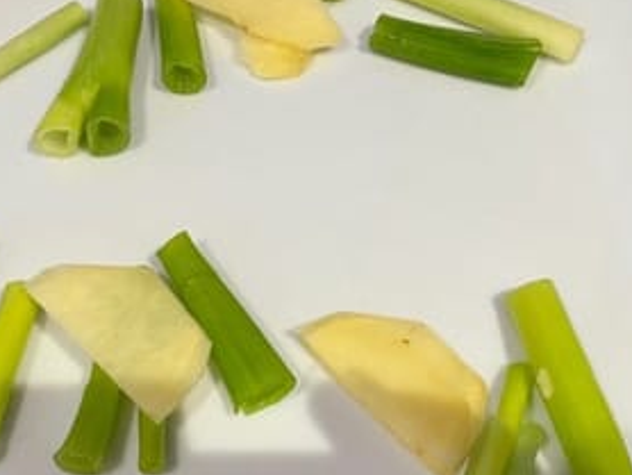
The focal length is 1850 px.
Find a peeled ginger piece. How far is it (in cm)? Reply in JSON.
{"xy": [403, 382], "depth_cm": 37.9}
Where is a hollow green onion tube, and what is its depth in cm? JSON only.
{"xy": [571, 392], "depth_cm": 37.9}
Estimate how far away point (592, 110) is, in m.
0.436
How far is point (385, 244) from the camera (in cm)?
41.2
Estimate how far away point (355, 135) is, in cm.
43.2
